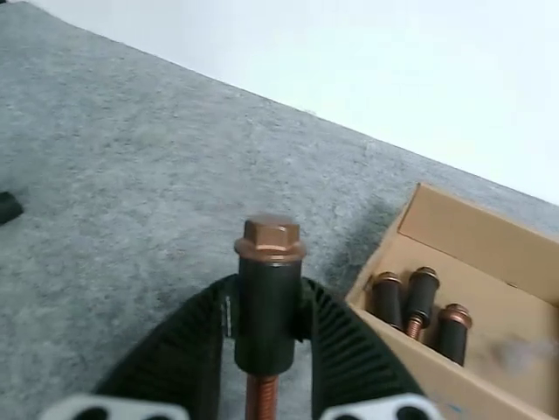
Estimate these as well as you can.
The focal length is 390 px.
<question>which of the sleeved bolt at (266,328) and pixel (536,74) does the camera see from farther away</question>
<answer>pixel (536,74)</answer>
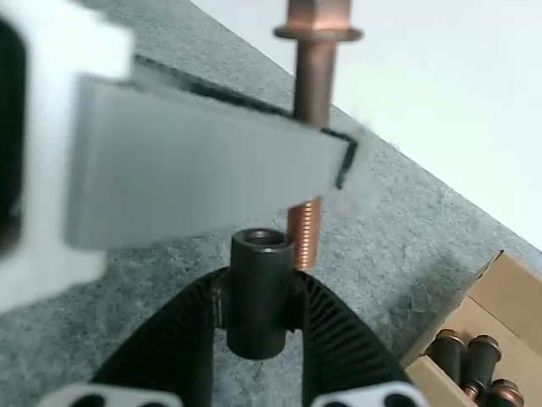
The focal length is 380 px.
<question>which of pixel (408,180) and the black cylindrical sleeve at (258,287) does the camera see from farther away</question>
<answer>pixel (408,180)</answer>
